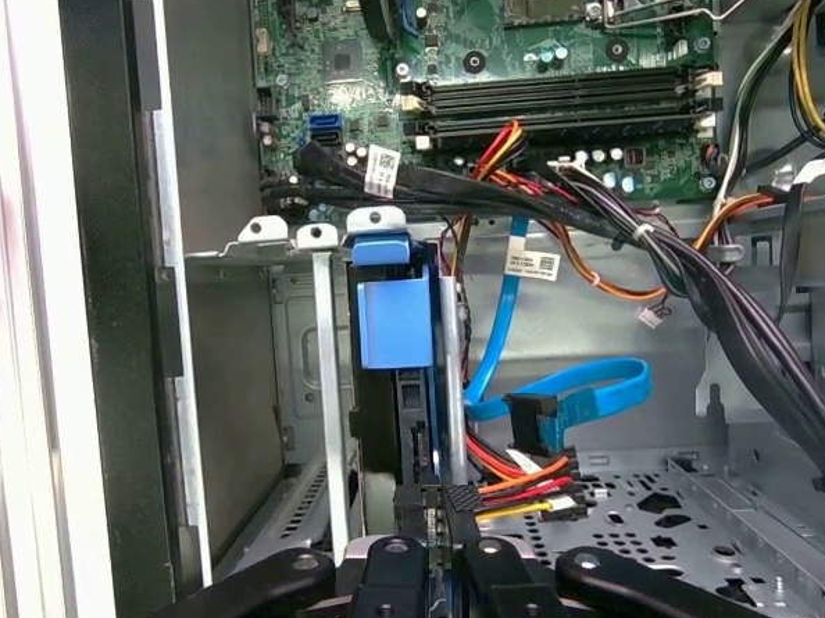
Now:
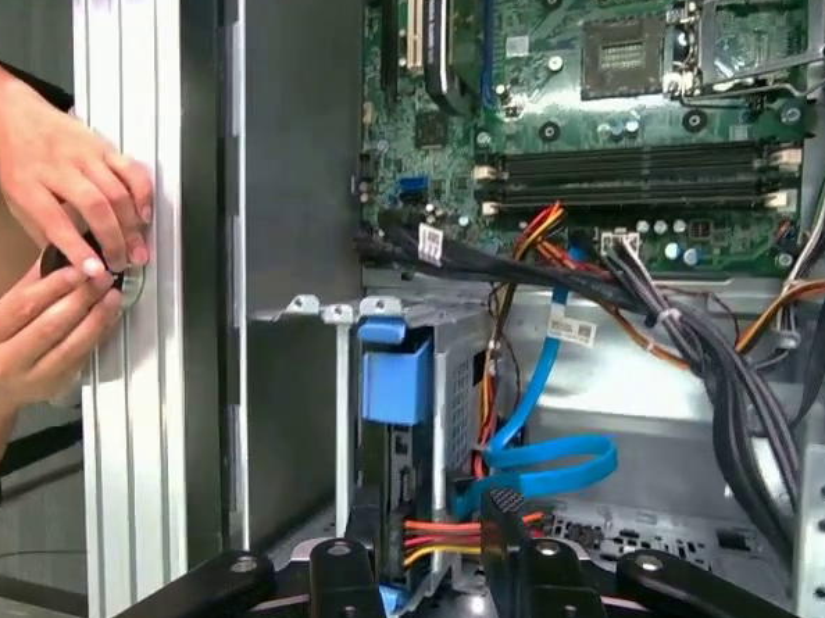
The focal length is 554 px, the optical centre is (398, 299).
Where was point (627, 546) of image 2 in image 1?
[595, 490]
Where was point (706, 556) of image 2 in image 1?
[666, 483]
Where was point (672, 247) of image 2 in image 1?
[610, 177]
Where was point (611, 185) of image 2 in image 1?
[545, 115]
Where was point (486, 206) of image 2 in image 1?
[420, 140]
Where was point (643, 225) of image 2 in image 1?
[582, 155]
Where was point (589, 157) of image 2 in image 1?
[520, 86]
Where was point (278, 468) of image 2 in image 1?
[215, 469]
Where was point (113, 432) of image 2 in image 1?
out of view
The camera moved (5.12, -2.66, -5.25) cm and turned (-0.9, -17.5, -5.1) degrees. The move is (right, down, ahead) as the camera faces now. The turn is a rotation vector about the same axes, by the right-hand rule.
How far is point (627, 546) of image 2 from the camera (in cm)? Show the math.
Same point in image 1: (595, 490)
Lens distortion: small
Without the rotation = (595, 490) rotated by (0.9, 17.5, 5.1) degrees = (792, 540)
Disparity in x = 792 - 627 = 165 px
Pixels from centre = 792 - 398 = 394 px
Depth = (focal length × move right - pixels from centre × move ahead) / disparity = (554 × 5.12 - 394 × (-5.25)) / 165 = (2836.48 - (-2068.5)) / 165 = 4904.98 / 165 = 29.7 cm
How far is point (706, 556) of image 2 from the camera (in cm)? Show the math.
Same point in image 1: (666, 483)
Lens distortion: small
Without the rotation = (666, 483) rotated by (0.9, 17.5, 5.1) degrees = (894, 551)
Disparity in x = 894 - 706 = 188 px
Pixels from centre = 894 - 398 = 496 px
Depth = (focal length × move right - pixels from centre × move ahead) / disparity = (554 × 5.12 - 496 × (-5.25)) / 188 = (2836.48 - (-2604)) / 188 = 5440.48 / 188 = 28.9 cm
